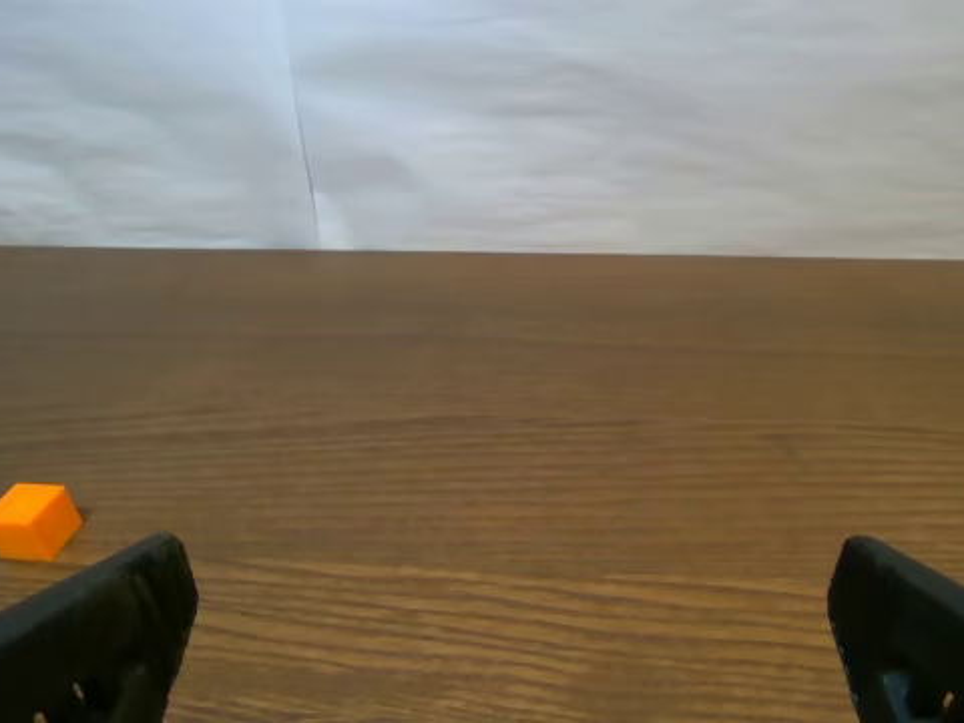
Input: how far in front of the tool tip is the orange cube, along the approach
A) 6.4 inches B) 10.7 inches C) 3.8 inches D) 17.9 inches
Output: A)
Input: to reach the orange cube do the jaws go right?
A) Yes B) No
Output: B)
